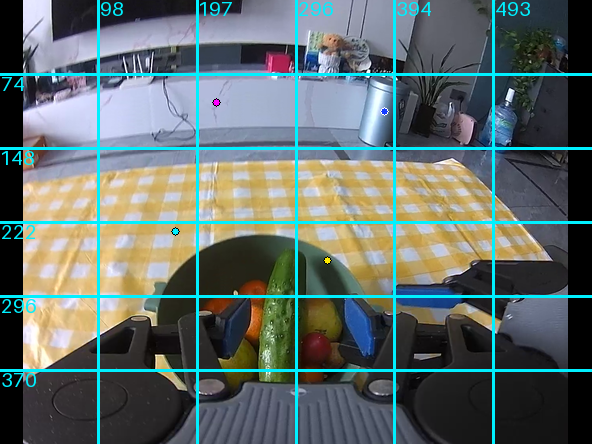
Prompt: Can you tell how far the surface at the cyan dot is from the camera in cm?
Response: ~42.9 centimeters

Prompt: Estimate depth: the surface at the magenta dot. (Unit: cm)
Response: ~157.2 centimeters

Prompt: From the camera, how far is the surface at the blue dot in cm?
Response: ~156.7 centimeters

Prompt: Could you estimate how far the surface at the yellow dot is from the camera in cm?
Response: ~31.6 centimeters

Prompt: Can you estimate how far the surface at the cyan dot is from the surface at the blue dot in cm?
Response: ~147.7 centimeters

